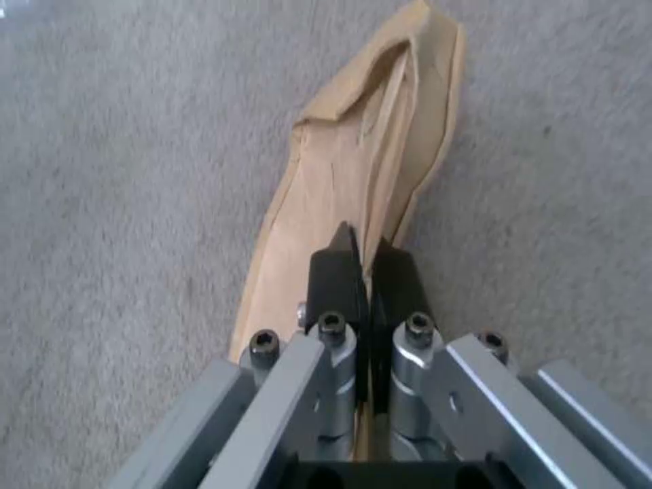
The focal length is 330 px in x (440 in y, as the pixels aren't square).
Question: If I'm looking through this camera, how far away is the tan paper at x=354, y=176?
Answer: 14.8 cm

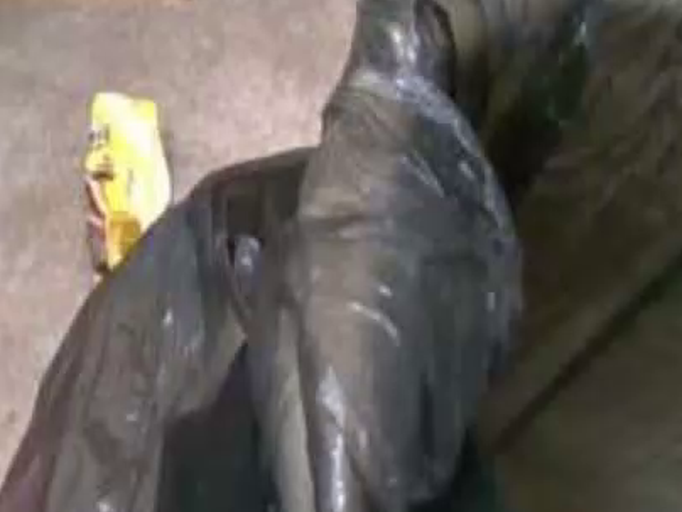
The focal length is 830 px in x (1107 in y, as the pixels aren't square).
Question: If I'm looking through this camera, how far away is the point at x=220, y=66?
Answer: 88.0 cm

